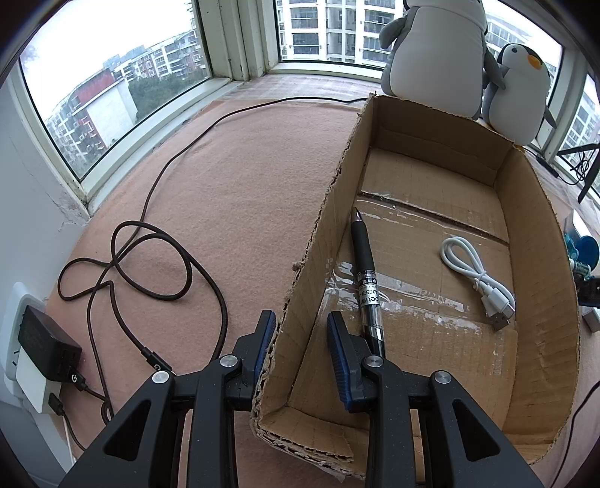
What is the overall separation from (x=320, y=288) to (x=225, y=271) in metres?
0.073

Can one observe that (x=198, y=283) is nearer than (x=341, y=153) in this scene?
Yes

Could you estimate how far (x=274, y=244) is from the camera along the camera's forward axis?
166 millimetres

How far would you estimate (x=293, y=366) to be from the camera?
100 millimetres

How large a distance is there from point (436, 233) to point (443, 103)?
10.31 inches

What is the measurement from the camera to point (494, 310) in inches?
4.33

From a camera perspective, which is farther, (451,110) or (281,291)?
(451,110)

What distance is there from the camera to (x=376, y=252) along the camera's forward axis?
0.154 m

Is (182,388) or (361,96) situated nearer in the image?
(182,388)

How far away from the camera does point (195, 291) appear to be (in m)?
0.150

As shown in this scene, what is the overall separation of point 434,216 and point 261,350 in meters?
0.166

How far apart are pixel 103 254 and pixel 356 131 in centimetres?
25.7

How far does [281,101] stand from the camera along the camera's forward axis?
0.300 m

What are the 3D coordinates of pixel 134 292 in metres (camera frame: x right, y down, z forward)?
(-0.137, 0.030, 0.151)

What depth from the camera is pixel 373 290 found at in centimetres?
12.7

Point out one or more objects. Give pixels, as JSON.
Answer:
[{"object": "brown cardboard box wall", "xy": [319, 255]}]

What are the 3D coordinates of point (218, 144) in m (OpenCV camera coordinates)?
(-0.102, -0.136, 0.246)

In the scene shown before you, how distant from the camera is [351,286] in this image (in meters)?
0.141
